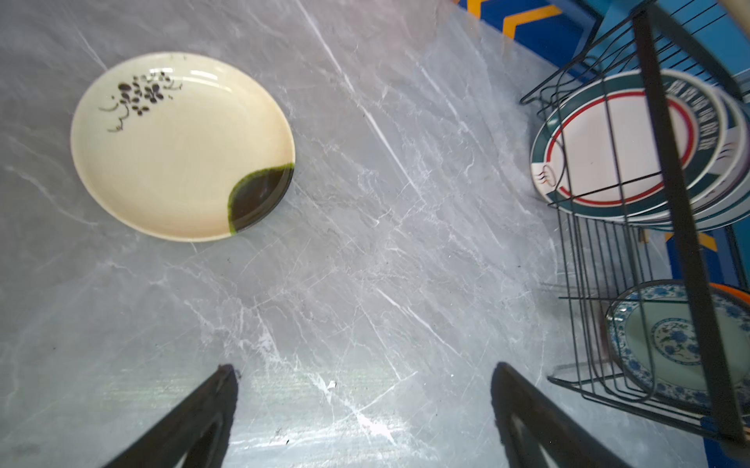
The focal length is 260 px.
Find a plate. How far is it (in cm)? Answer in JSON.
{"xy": [183, 142], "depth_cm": 22.2}
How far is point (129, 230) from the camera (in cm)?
20.0
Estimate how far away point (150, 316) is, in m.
0.196
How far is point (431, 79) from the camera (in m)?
0.359
